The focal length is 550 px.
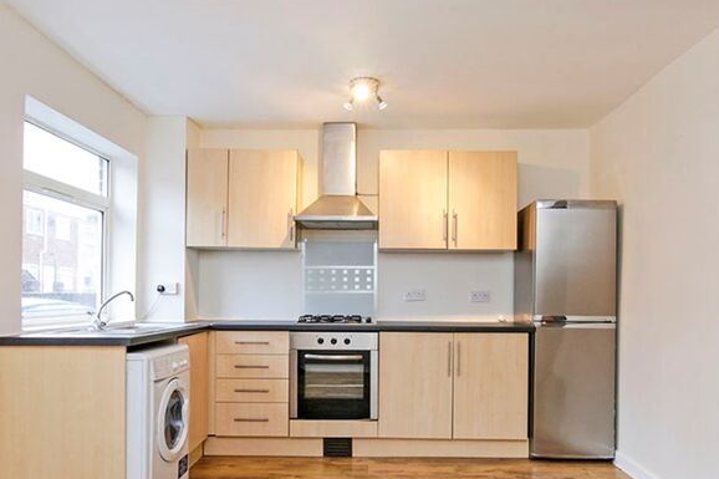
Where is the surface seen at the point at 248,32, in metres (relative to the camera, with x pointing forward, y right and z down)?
(2.86, -0.55, -1.01)

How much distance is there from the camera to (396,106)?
12.9 ft

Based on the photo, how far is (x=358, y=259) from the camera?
4420mm

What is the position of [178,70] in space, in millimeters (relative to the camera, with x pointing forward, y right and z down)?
(3348, -1058, -972)

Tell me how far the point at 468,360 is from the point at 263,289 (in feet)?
5.62

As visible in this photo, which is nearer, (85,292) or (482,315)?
(85,292)

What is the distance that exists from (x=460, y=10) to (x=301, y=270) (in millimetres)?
2396

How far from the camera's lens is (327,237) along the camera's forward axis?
4433mm

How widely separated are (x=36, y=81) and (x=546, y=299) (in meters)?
3.26

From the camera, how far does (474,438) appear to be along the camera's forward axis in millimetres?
3745

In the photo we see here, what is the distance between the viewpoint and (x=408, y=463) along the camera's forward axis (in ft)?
11.9

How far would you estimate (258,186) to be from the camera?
4.17 m

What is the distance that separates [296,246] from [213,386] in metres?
1.21

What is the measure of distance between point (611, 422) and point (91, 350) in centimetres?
326

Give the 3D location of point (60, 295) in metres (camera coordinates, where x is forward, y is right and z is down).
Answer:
(3.36, -1.84, 0.35)

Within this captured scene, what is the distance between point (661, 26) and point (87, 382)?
3180 millimetres

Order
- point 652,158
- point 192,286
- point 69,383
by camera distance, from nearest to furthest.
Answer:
1. point 69,383
2. point 652,158
3. point 192,286

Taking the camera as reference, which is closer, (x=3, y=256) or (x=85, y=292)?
(x=3, y=256)

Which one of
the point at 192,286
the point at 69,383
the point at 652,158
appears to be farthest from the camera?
the point at 192,286

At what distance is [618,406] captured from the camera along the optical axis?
12.1 feet

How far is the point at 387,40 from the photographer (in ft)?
9.62

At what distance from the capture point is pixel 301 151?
14.8 ft

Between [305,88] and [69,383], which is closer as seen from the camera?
[69,383]
